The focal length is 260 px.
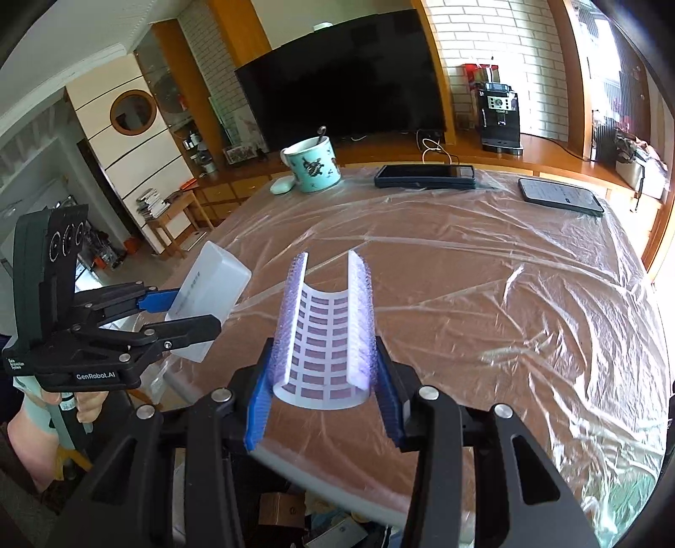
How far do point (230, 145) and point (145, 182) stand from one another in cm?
97.5

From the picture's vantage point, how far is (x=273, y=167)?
1.675m

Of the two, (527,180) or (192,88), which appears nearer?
(527,180)

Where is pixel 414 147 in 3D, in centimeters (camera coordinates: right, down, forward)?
(46.3, -70.9, 117.2)

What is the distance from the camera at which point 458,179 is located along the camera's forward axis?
12.09 inches

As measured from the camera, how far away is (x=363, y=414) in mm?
165

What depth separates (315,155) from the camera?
38.9 centimetres

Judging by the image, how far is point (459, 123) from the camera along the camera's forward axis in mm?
1242

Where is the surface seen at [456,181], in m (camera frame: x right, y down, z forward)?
(0.183, -0.142, 0.311)

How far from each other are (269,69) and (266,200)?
136.0 cm

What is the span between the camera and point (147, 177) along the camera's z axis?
2.037 metres

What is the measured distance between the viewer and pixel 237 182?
187.0 centimetres

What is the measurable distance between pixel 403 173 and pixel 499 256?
21.0cm

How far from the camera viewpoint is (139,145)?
185.5 cm

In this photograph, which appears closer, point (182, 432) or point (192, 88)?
point (182, 432)

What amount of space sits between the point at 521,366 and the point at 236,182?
210.5 centimetres

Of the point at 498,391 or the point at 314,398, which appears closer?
the point at 314,398
